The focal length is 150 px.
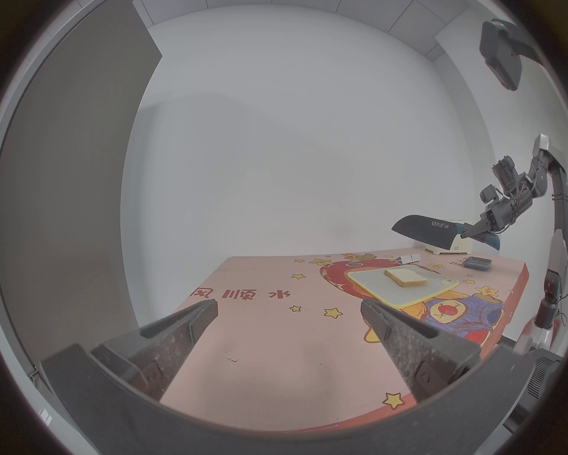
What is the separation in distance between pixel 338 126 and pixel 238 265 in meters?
0.758

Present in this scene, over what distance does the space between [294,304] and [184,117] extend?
2.877 feet

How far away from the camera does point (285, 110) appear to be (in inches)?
24.02

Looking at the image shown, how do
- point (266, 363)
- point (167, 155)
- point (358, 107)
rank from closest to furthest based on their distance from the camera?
point (266, 363) < point (167, 155) < point (358, 107)

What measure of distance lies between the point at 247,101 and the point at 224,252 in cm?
69.8

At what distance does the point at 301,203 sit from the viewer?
2.081ft

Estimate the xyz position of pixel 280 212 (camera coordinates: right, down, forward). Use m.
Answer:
(-0.017, -0.057, 0.626)

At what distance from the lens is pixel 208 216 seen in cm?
59.1

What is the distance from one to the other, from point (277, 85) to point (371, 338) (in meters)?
0.972

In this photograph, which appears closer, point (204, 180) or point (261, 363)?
point (261, 363)

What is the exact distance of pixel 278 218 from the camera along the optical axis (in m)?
0.626

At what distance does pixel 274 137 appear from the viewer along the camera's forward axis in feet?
2.003

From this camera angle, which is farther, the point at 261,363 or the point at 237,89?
the point at 237,89

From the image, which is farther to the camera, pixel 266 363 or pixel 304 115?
pixel 304 115

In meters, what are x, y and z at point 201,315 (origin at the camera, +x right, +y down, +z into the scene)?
(-0.050, 0.052, 0.077)

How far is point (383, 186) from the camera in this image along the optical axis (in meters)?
0.679

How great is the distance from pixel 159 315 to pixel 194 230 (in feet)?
1.633

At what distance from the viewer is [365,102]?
2.148ft

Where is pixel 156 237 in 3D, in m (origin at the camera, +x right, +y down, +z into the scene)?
(-0.569, 0.047, 0.564)

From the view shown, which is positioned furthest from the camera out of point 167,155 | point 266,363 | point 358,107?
point 358,107

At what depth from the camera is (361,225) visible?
66.8cm

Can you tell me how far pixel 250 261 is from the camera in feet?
1.798

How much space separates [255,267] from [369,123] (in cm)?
88.9
